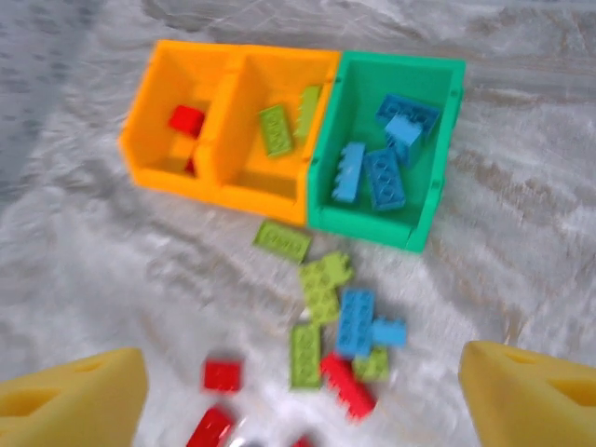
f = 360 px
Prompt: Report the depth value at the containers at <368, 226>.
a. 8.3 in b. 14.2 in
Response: b. 14.2 in

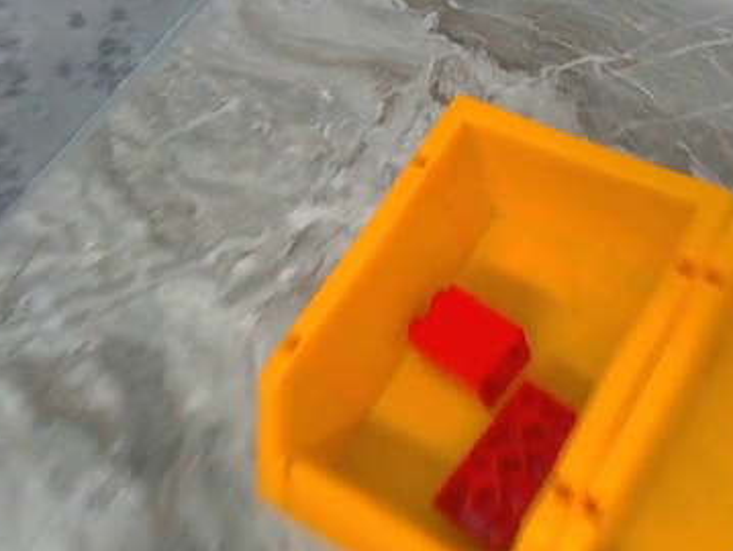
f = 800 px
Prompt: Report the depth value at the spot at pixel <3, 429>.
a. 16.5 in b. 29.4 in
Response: a. 16.5 in

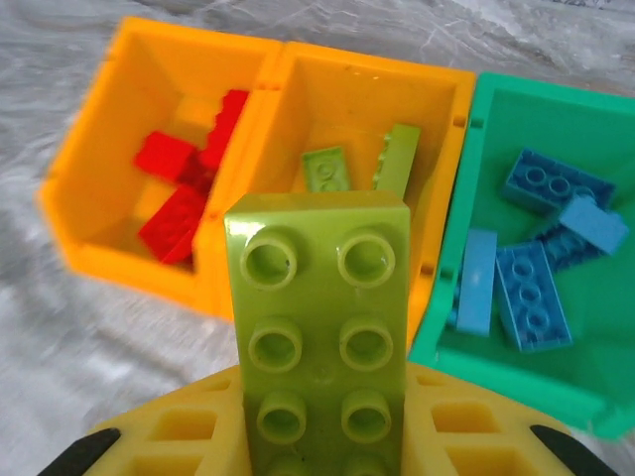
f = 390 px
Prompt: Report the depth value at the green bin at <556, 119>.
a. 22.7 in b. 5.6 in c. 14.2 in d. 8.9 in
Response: d. 8.9 in

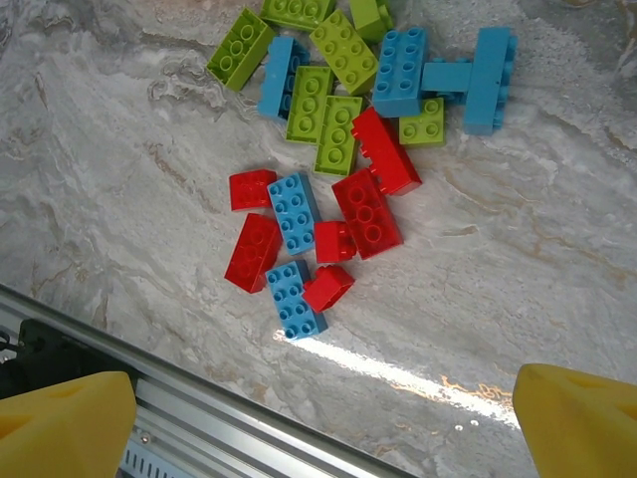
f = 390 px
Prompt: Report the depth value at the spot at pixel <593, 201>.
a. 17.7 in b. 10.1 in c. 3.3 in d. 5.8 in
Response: b. 10.1 in

